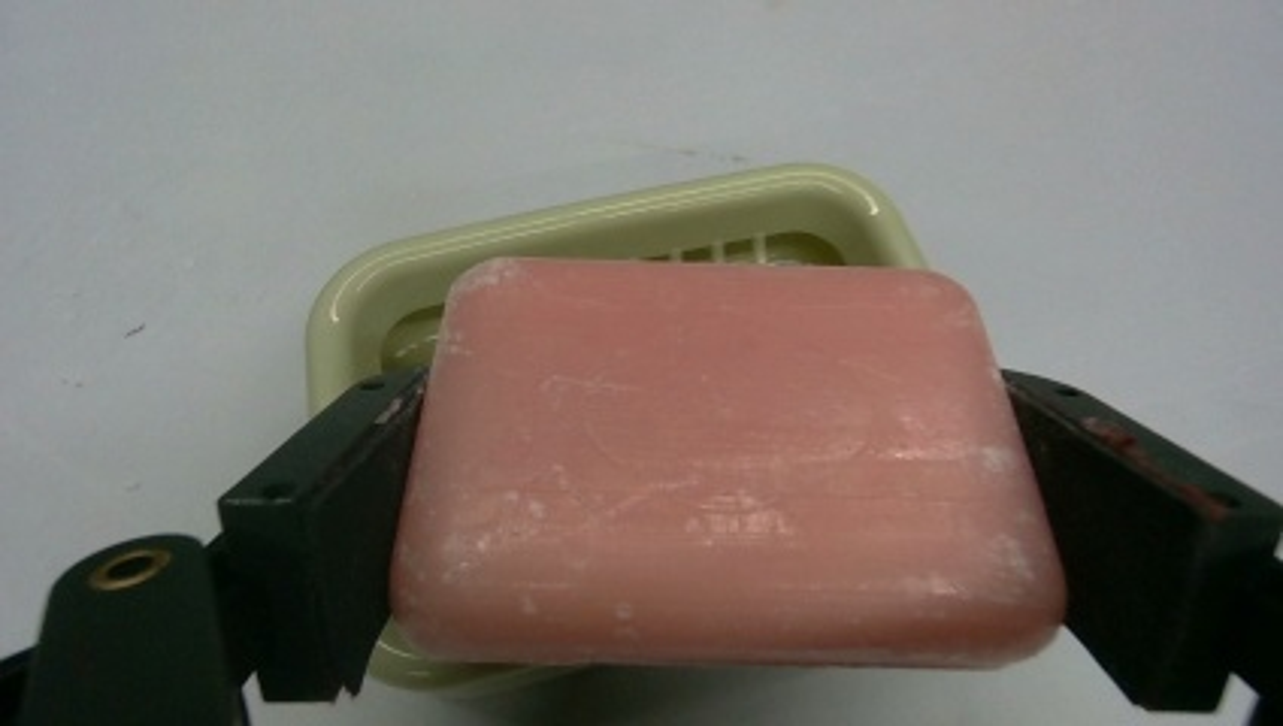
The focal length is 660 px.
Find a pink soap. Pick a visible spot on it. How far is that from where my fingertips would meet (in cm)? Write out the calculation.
Where the fingertips would meet: at (697, 407), depth ≈ 11.4 cm
Pink soap: at (724, 485), depth ≈ 7.2 cm
Forward = object depth - fingertip depth = 7.2 - 11.4 = -4.2 cm
Right of the fingertips ≈ -0.1 cm
Down from the fingertips ≈ 0.6 cm
Distance = √(forward² + right² + down²) = √((-4.2)² + (-0.1)² + 0.6²) = 4.2 cm
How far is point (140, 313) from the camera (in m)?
0.16
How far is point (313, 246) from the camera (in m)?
0.17
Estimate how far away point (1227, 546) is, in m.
0.06
